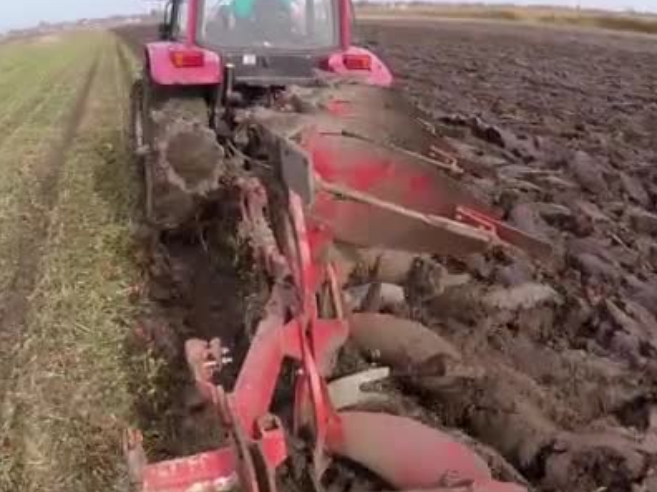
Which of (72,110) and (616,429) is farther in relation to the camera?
(72,110)

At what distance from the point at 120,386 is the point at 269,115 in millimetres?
1380

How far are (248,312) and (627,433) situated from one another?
1604 mm

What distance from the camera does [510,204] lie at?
5.51 meters

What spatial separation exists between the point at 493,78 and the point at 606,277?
33.7ft

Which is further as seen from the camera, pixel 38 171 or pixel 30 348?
pixel 38 171

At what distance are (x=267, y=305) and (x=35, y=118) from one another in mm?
10335

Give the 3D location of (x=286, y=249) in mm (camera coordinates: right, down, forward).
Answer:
(-145, 11, 3325)

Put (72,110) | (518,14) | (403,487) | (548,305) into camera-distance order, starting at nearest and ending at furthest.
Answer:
(403,487), (548,305), (72,110), (518,14)

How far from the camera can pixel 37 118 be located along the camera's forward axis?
12479 millimetres

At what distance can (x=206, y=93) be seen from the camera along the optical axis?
598 cm

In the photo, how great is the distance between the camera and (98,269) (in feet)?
17.6

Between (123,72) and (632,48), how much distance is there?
1150cm

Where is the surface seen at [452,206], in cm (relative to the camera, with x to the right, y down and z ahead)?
(50, -16, 387)

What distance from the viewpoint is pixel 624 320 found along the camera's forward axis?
409 cm

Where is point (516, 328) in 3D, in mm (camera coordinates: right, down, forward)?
(796, 351, 4071)

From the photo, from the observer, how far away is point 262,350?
2.76 meters

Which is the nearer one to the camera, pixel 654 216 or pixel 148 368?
pixel 148 368

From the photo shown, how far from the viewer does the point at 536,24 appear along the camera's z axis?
108 feet

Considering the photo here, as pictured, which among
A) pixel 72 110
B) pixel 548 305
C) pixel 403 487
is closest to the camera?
pixel 403 487

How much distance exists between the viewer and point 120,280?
203 inches

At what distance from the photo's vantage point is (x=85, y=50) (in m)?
29.4

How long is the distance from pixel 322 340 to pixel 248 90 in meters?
3.25
